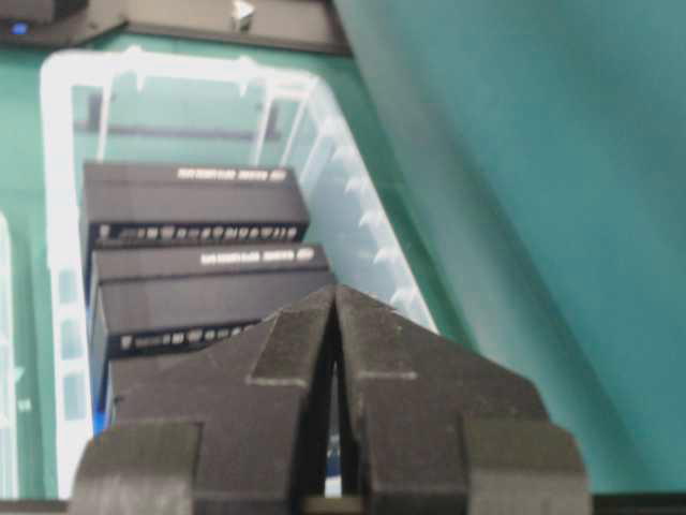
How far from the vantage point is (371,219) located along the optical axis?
1.410 ft

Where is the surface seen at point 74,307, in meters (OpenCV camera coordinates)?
(-0.124, 0.019, 0.326)

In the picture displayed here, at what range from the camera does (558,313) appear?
0.57 meters

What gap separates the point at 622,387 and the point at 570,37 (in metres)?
0.29

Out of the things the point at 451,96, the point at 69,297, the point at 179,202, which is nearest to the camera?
the point at 69,297

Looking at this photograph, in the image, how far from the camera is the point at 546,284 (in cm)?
58.3

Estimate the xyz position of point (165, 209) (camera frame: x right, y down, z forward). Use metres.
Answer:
(-0.110, -0.037, 0.442)

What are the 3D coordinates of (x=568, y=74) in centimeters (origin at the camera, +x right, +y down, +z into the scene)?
(19.1, -16.0, 57.8)

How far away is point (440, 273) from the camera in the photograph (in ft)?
2.12

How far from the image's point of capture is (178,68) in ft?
1.55

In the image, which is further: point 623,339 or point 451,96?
point 451,96

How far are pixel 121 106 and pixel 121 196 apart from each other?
0.244 feet

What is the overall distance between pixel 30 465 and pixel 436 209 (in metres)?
0.42

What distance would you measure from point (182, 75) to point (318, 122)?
98mm

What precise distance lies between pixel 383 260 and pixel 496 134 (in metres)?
0.29

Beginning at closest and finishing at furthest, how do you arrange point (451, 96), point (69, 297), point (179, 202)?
1. point (69, 297)
2. point (179, 202)
3. point (451, 96)

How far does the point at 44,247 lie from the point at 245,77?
0.21 m

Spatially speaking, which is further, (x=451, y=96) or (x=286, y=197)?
(x=451, y=96)

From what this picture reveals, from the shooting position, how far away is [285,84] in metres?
0.50

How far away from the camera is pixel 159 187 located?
452 mm

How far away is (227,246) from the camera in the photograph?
0.44 m

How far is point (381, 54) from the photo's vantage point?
0.83 m

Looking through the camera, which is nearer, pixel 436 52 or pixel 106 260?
pixel 106 260
